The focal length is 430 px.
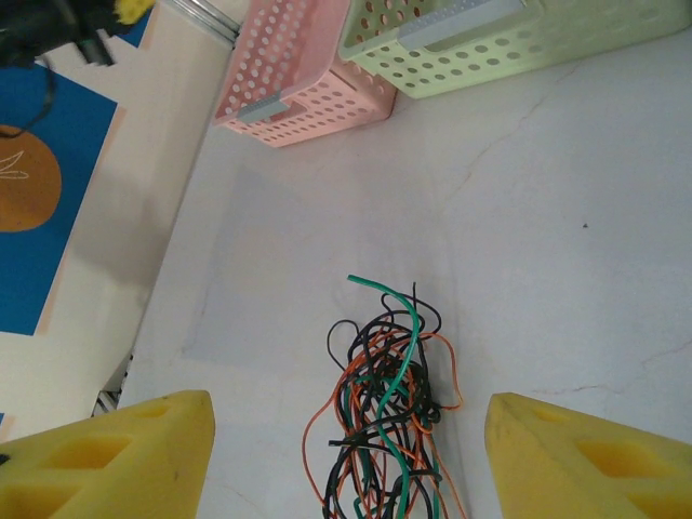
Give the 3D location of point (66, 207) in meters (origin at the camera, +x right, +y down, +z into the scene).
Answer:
(-0.457, -0.087, 0.694)

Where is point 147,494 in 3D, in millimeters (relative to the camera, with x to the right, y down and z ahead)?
(-31, 37, 66)

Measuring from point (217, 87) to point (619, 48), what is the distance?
2.466ft

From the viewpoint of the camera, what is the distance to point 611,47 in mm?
247

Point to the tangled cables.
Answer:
[384, 422]

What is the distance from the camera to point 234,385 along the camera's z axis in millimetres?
440

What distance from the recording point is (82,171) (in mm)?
706

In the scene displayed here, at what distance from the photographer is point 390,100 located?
14.86 inches

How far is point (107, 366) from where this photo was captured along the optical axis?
29.58 inches

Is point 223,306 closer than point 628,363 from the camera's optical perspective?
No

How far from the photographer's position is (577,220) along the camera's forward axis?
0.778 ft

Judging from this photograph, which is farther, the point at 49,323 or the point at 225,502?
the point at 49,323

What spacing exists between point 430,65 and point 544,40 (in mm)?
78

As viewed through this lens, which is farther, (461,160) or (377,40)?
(461,160)

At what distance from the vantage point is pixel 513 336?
0.245m

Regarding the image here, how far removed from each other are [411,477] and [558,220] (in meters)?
0.165

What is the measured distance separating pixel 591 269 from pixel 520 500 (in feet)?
0.595

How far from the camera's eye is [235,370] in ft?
1.467
